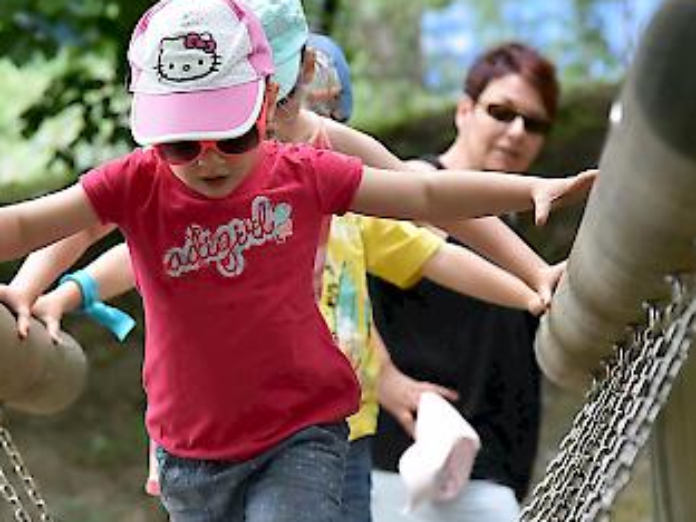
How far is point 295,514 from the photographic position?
4.69 metres

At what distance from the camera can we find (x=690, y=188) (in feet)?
9.10

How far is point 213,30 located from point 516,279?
1.16 m

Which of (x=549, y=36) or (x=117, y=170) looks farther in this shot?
(x=549, y=36)

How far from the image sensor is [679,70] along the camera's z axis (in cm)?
261

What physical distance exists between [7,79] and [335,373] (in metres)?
20.6

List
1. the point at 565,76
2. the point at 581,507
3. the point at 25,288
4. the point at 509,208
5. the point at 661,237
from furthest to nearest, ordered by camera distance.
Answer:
the point at 565,76
the point at 25,288
the point at 509,208
the point at 581,507
the point at 661,237

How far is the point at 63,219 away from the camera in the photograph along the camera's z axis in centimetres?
457

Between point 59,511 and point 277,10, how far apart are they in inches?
346

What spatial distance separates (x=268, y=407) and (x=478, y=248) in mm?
680

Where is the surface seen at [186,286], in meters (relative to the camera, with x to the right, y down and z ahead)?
(-0.20, 0.03, 4.70)

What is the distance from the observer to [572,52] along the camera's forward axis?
19893mm

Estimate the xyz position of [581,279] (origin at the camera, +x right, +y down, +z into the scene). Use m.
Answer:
(0.23, 0.02, 3.85)

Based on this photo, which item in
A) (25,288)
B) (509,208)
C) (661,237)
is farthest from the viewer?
(25,288)

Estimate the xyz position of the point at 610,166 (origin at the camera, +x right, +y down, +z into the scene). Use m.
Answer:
(0.21, -0.08, 3.13)

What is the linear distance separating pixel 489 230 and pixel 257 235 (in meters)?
0.68

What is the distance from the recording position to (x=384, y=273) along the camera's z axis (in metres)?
6.20

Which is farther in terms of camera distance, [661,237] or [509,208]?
[509,208]

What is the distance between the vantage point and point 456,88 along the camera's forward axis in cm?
2039

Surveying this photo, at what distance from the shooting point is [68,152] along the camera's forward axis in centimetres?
1288

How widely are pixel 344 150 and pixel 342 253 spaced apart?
0.38 meters

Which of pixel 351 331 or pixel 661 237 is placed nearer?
pixel 661 237

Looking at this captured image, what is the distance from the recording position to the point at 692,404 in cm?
448
